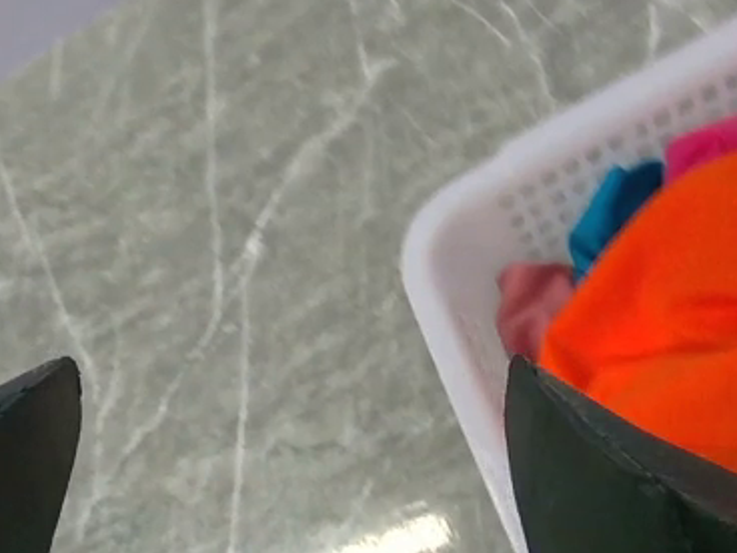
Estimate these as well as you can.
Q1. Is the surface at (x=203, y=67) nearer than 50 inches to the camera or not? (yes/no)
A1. Yes

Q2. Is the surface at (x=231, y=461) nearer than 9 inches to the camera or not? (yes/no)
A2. No

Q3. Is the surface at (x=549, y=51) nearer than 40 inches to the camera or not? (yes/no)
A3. Yes

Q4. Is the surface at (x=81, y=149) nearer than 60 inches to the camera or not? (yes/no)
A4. Yes

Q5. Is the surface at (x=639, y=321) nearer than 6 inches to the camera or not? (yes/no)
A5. No

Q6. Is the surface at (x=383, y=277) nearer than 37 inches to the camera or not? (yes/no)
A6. Yes

